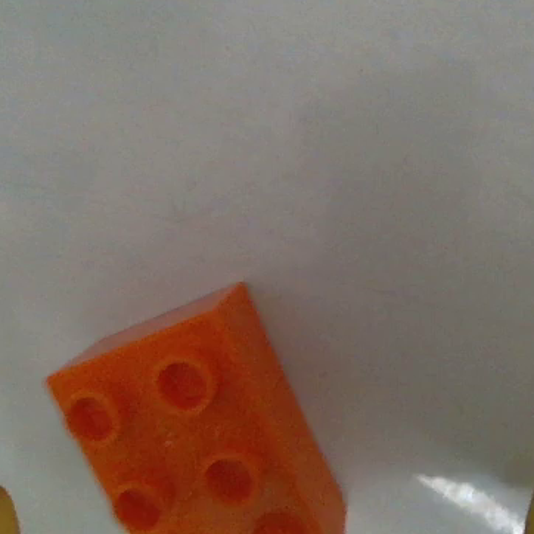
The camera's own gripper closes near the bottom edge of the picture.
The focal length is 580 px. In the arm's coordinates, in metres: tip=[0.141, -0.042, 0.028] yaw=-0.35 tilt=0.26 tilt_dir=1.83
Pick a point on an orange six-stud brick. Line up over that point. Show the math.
Orange six-stud brick: pixel (202, 455)
Going straight down, the gripper lands at: (270, 514)
Gap right in the picture ≈ -0.009 m
Gap up in the picture ≈ 0.011 m
Picture right, in the arm's axes = (cos(yaw), sin(yaw)) = (cos(-0.35), sin(-0.35)) = (0.939, -0.343)
Picture up, in the arm's axes = (-sin(yaw), cos(yaw)) = (0.343, 0.939)
Move = gap right · picture right + gap up · picture up = -0.009 · (0.939, -0.343) + 0.011 · (0.343, 0.939) = (-0.005, 0.013) m
Goal = tip + move = (0.141, -0.042) + (-0.005, 0.013) = (0.136, -0.029) m
Length of the move = √((-0.005)² + 0.013²) = 0.014 m
Lined up already (within 0.02 m)? 0.014 < 0.02, so yes
